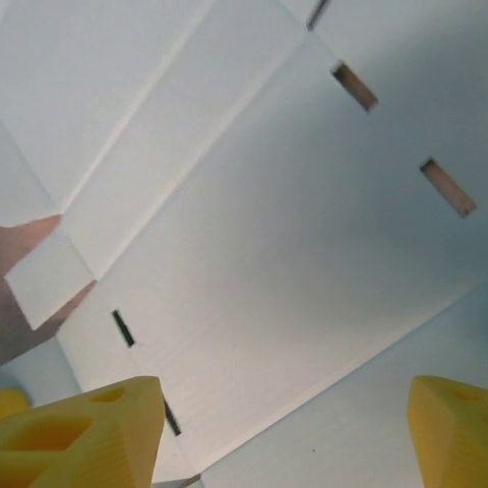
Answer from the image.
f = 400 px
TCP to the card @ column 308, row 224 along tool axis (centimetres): 6.6
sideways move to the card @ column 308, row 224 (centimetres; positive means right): 0.9
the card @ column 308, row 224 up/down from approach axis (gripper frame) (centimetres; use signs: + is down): -1.6
